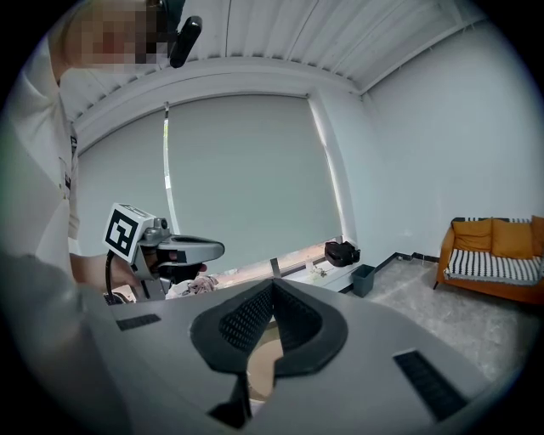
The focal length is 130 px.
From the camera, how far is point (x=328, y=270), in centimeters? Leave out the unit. 129.2
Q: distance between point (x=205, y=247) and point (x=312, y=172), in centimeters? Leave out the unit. 140.0
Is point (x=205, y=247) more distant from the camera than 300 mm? No
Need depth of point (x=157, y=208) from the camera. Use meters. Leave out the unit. 0.973
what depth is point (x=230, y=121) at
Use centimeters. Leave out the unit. 111.9
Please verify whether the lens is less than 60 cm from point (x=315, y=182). No
